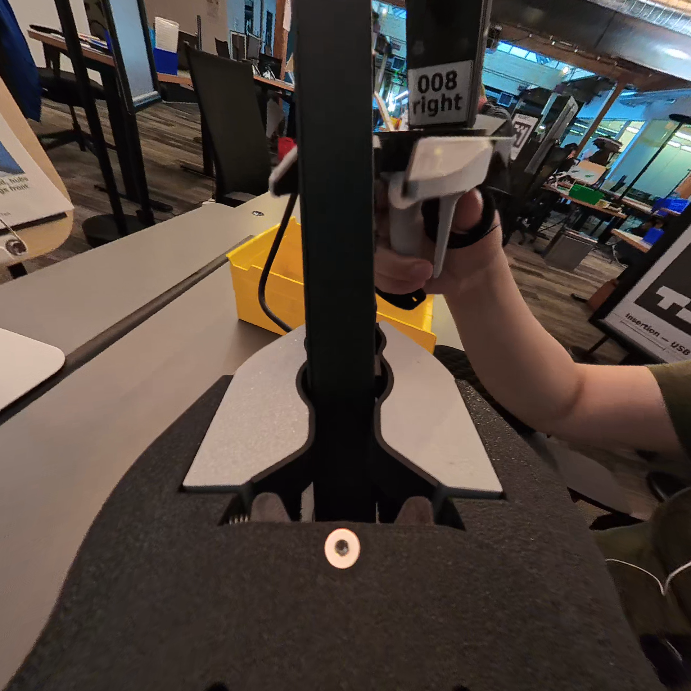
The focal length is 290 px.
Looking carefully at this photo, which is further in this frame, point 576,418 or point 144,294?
point 144,294

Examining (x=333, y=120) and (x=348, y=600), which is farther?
(x=333, y=120)

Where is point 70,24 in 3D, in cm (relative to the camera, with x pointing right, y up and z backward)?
(-111.1, 129.5, -117.0)

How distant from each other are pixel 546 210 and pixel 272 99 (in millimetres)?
4206

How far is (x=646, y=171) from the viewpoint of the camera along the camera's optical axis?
188.59 inches

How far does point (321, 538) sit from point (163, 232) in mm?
675

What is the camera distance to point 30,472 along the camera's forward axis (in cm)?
23.4

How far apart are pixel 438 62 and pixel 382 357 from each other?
0.627 ft

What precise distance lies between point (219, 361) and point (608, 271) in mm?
5487

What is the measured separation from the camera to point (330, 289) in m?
0.083

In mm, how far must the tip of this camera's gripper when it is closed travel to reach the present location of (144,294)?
407

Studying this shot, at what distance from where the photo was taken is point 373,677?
37 mm

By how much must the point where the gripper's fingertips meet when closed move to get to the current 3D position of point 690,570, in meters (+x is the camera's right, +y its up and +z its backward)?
(0.326, -0.221, -0.129)

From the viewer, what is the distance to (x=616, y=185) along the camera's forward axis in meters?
4.904

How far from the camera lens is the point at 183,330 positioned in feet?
1.280

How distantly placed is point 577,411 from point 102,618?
42.5 cm

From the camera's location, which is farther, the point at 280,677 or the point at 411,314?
the point at 411,314

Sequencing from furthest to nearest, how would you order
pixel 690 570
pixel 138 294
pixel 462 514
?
pixel 138 294
pixel 690 570
pixel 462 514

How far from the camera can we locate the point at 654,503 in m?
1.295

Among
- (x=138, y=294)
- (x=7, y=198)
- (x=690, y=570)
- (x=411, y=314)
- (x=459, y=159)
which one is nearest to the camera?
(x=459, y=159)

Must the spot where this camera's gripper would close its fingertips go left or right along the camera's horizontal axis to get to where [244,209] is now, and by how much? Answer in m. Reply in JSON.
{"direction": "left", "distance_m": 0.286}

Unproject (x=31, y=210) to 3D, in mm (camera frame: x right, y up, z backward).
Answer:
(-254, 109, -234)

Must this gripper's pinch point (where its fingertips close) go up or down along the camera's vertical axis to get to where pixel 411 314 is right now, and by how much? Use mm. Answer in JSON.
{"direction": "up", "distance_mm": 48}

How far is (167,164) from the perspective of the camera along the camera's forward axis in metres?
2.950

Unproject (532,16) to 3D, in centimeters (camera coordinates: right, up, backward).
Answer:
(272.6, 480.4, -422.7)

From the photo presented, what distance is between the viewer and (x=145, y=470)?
6.5 centimetres

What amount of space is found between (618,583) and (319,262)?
0.486m
